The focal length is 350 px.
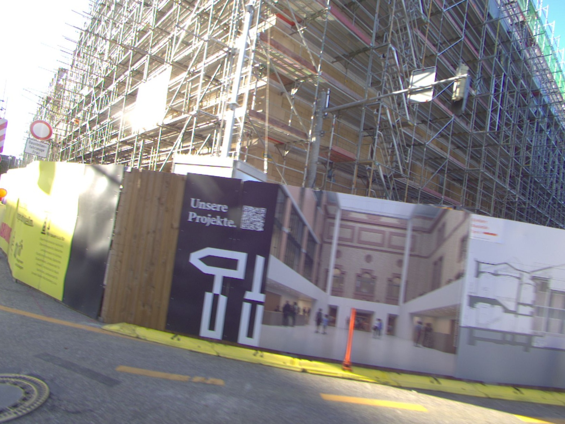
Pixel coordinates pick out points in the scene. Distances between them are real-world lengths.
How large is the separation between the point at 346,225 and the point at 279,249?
87 cm

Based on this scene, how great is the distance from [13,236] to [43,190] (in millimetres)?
1886

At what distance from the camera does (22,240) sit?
19.0ft

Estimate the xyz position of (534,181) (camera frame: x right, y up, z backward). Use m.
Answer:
(19.93, 2.32, -27.95)

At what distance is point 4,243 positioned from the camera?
8197 mm

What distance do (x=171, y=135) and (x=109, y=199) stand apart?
29.9ft

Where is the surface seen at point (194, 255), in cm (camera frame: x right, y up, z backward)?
(-113, -54, -441)

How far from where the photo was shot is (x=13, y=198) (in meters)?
8.35

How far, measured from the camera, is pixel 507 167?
25.4 meters

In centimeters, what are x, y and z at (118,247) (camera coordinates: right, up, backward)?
(-215, -45, -453)

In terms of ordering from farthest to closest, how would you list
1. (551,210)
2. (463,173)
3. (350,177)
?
(551,210), (463,173), (350,177)

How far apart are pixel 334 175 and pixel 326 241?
10298 mm

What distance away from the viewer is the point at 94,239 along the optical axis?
472cm

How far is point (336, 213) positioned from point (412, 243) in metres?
1.00

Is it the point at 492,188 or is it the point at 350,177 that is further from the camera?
the point at 492,188

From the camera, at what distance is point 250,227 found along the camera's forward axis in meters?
4.34

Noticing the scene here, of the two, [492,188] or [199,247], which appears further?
[492,188]

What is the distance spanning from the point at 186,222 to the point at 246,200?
821 mm

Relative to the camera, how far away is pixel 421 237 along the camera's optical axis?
171 inches

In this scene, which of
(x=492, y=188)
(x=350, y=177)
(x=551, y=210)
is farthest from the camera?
(x=551, y=210)

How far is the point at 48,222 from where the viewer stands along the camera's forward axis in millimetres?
5411

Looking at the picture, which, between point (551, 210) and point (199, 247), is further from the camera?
point (551, 210)

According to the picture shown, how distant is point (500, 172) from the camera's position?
27090 millimetres
